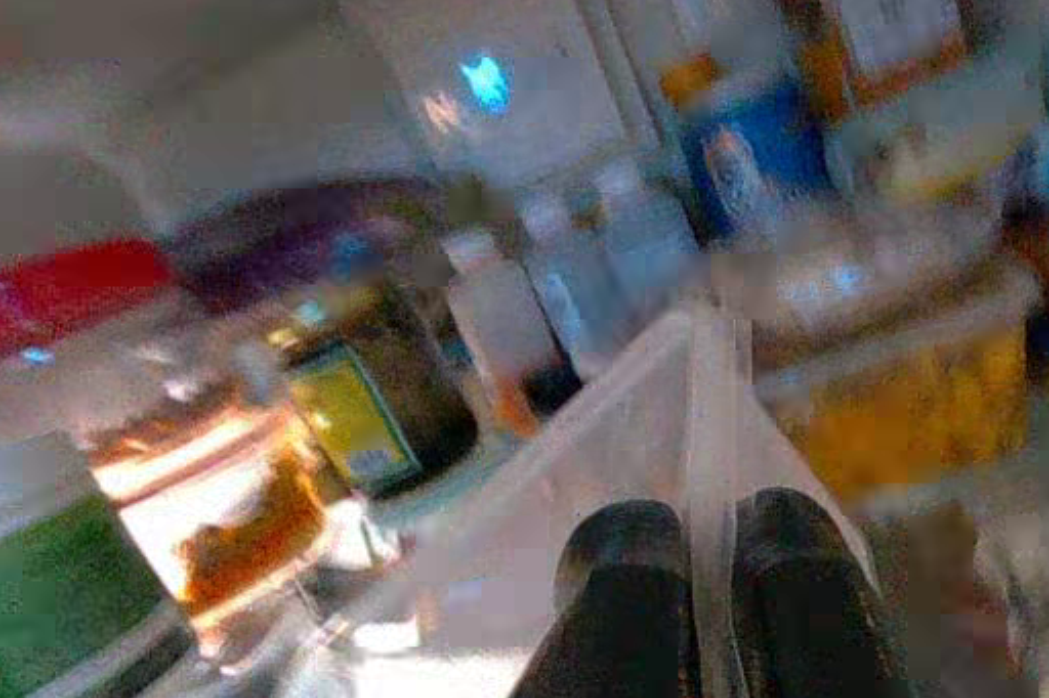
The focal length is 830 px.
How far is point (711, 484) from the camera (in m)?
0.102
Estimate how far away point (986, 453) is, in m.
0.302
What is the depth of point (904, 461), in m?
0.307
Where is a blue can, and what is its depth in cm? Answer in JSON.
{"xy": [752, 140], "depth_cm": 41.8}
